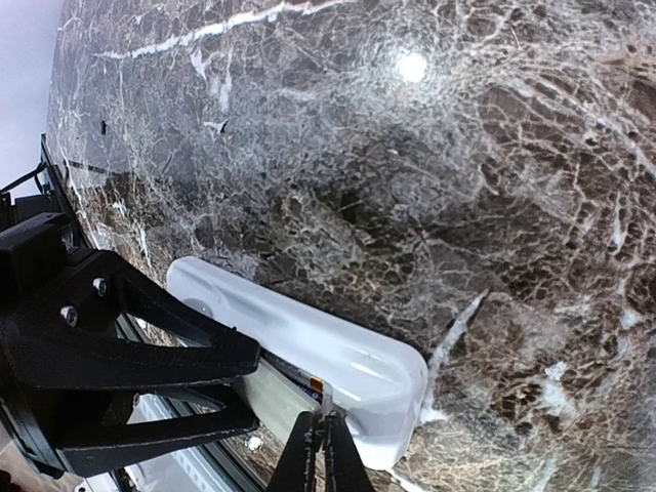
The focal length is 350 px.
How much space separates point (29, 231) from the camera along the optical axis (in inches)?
3.76

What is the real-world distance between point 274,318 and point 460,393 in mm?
67

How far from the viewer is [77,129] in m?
0.29

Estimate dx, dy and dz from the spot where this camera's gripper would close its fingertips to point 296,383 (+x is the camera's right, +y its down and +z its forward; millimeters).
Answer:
(-7, -8, 13)

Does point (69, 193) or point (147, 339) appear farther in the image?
point (69, 193)

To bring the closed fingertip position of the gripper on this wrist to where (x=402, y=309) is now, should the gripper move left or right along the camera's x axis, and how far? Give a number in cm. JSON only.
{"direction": "right", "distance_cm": 2.5}

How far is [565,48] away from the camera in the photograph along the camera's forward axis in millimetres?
60

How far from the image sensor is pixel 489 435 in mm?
91

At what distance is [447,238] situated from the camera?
91 mm

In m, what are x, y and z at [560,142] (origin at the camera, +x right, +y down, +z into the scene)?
(0.058, -0.025, 0.068)

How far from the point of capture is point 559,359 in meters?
0.08

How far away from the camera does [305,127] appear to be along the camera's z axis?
114 millimetres

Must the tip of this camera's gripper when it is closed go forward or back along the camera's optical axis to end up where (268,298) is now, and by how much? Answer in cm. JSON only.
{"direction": "forward", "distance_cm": 3.2}

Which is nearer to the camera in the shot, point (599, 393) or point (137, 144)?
point (599, 393)

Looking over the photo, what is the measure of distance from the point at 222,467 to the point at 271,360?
174 mm

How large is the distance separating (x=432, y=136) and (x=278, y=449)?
0.17m

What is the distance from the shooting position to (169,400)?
24.7 centimetres

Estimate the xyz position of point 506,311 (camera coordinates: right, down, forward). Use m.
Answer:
(0.050, 0.017, 0.084)

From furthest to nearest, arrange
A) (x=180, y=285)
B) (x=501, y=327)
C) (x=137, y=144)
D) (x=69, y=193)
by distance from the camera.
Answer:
(x=69, y=193) → (x=137, y=144) → (x=180, y=285) → (x=501, y=327)

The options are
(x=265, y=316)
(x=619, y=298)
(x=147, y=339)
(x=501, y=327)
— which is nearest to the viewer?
(x=619, y=298)

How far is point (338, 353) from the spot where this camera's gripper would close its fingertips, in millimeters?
23

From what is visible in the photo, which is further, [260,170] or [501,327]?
[260,170]

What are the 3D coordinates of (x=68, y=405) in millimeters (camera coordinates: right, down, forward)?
(-94, 60, 99)

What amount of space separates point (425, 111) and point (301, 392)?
9.0 centimetres

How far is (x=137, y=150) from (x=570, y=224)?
22.5 centimetres

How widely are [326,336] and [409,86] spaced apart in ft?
0.26

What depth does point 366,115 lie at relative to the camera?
0.325 ft
